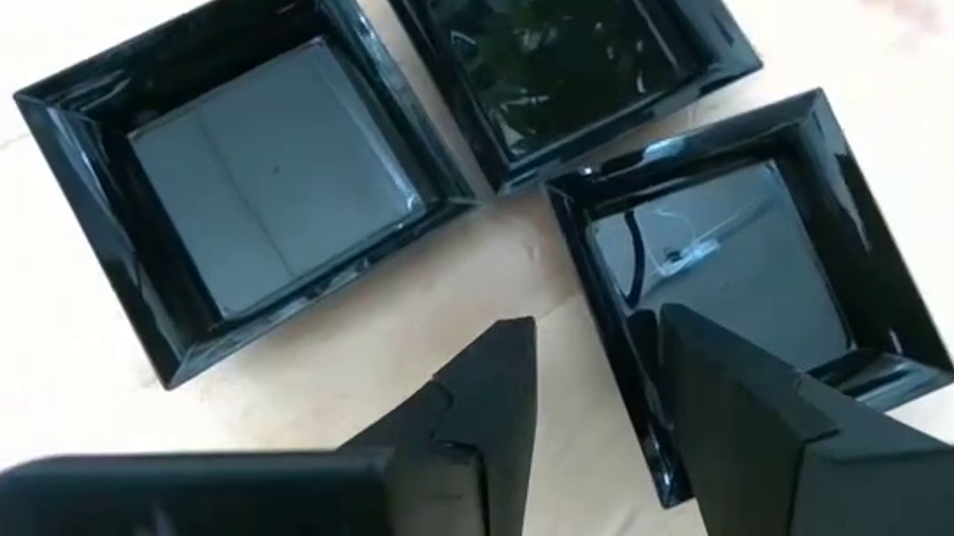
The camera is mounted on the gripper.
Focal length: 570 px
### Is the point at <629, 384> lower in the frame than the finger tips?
Yes.

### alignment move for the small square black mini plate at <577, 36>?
Left: 2 mm and up: 52 mm.

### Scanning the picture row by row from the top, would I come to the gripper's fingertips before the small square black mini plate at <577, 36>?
No.

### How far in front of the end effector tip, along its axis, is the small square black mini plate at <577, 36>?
34 mm.

